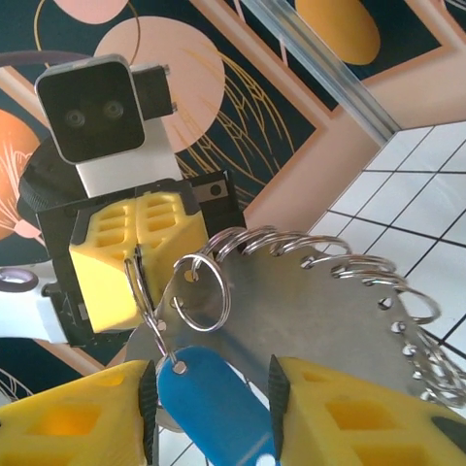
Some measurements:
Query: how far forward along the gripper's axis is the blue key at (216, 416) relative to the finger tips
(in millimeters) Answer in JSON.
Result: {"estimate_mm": 10}
